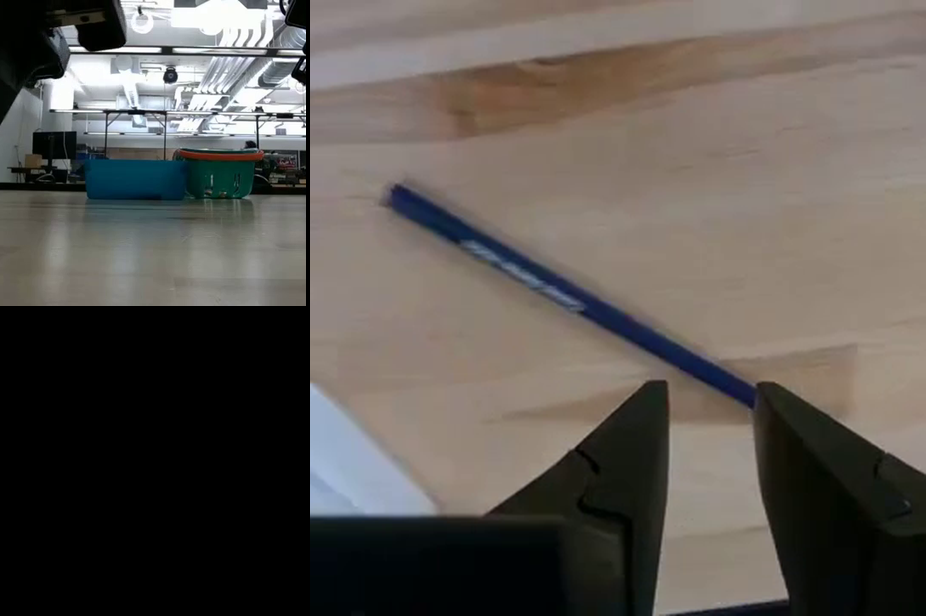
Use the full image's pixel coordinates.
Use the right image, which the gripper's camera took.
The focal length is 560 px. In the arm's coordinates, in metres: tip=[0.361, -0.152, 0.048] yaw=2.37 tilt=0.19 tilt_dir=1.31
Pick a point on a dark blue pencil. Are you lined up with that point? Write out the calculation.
Dark blue pencil: at (555, 296)
Going straight down, the gripper lands at: (685, 276)
Gap right in the picture ~ -0.038 m
Gap up in the picture ~ -0.004 m
Picture right, in the arm's axes = (cos(yaw), sin(yaw)) = (cos(2.37), sin(2.37)) = (-0.717, 0.697)
Picture up, in the arm's axes = (-sin(yaw), cos(yaw)) = (-0.697, -0.717)
Move = gap right * picture right + gap up * picture up = -0.038 * (-0.717, 0.697) + (-0.004) * (-0.697, -0.717) = (0.030, -0.024) m
Goal = tip + move = (0.361, -0.152) + (0.030, -0.024) = (0.391, -0.176) m
Distance to move = sqrt(0.030**2 + (-0.024)**2) = 0.038 m
Lined up (within 0.02 m)? 0.038 >= 0.02, so no
